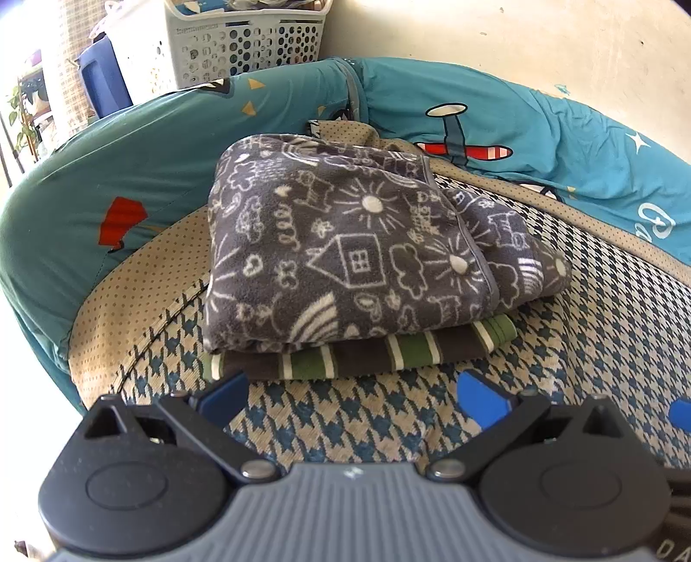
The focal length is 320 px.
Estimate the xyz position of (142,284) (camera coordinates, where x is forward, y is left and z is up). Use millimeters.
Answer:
(263, 203, 12)

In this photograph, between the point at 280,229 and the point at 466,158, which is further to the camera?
the point at 466,158

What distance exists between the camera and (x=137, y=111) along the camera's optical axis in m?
0.23

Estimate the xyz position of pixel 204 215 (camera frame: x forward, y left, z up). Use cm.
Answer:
(33.0, 16.8, 9.2)

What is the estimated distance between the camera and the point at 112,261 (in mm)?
253

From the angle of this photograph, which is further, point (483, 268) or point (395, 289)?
point (483, 268)

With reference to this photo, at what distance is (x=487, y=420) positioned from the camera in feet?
0.34

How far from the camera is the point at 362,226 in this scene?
22.2 cm

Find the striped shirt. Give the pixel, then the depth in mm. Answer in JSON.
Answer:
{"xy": [367, 355], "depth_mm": 224}

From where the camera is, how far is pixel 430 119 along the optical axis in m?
0.47

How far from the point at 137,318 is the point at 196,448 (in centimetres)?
23.4

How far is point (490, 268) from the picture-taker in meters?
0.26

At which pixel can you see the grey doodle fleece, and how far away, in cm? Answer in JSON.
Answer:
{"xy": [346, 260], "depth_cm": 20.7}

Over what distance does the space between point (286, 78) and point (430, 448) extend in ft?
1.53

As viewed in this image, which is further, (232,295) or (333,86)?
(333,86)

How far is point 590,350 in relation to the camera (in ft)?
0.82

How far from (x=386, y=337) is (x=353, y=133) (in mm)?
380

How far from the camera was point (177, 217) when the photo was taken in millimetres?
312

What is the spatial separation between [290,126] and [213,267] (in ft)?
1.01
